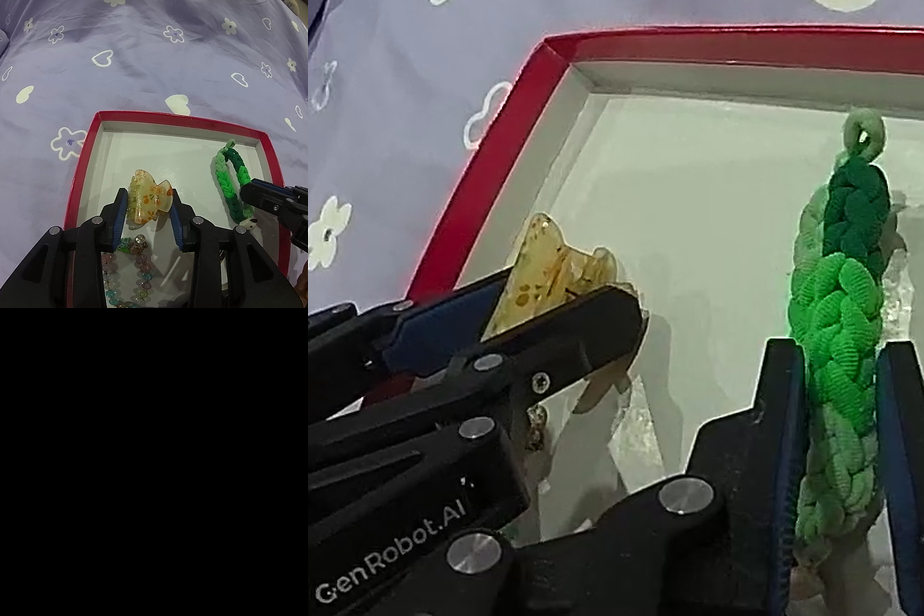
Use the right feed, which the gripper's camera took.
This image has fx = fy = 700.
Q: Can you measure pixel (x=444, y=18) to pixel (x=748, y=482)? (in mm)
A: 316
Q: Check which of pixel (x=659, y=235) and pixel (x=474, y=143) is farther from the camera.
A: pixel (x=474, y=143)
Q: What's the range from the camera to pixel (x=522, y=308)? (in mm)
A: 189
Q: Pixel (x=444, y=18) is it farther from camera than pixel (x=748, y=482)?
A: Yes
